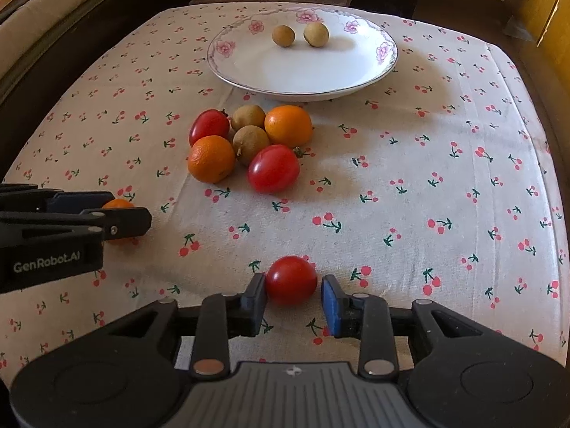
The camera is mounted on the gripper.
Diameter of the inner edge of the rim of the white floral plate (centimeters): 16.7
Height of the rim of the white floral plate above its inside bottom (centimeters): 3.0
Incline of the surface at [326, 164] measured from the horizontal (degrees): 0
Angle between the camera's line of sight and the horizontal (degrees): 63
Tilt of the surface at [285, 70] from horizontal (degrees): 1
